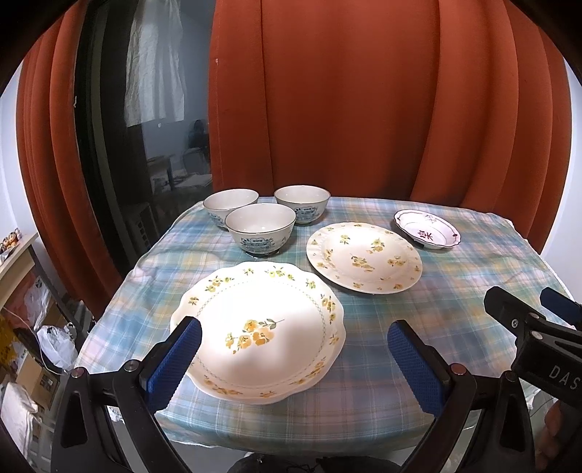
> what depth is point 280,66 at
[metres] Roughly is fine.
~0.40 metres
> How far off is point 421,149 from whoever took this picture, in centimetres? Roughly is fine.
~53 centimetres
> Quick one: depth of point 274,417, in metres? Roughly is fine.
~0.18 metres
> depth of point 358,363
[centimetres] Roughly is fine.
~23 centimetres
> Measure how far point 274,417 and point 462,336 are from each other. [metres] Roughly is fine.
~0.28 metres
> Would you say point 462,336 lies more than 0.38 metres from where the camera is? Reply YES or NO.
NO
